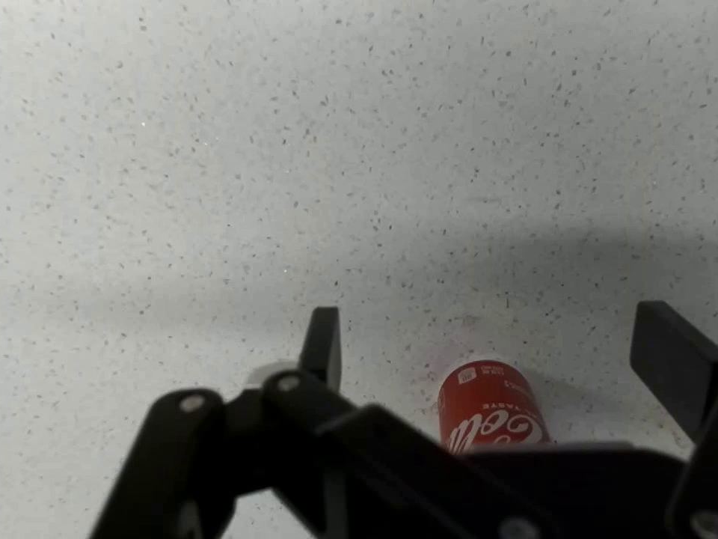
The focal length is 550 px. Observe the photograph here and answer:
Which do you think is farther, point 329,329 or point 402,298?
point 402,298

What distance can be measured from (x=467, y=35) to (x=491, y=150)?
0.06m

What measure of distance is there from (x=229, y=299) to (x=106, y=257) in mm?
75

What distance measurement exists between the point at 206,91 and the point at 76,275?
13.6 centimetres

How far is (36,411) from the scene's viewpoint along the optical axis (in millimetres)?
364

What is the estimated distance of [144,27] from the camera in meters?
0.28

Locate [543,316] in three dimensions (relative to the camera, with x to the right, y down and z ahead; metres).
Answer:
(0.107, 0.027, 0.311)

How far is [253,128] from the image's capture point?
295 millimetres

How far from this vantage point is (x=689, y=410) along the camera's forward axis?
12.9 cm

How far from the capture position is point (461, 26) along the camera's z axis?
0.27 metres

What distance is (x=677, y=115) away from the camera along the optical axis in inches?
10.68

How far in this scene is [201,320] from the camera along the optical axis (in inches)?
13.09

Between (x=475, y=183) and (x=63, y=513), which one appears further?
(x=63, y=513)

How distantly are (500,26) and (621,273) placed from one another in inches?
5.83

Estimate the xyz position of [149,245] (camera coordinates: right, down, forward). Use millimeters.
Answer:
(-121, -14, 321)

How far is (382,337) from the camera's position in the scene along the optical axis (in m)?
0.33

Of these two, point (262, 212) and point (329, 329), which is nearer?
point (329, 329)

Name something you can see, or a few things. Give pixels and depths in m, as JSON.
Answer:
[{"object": "can", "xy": [491, 408], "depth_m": 0.261}]
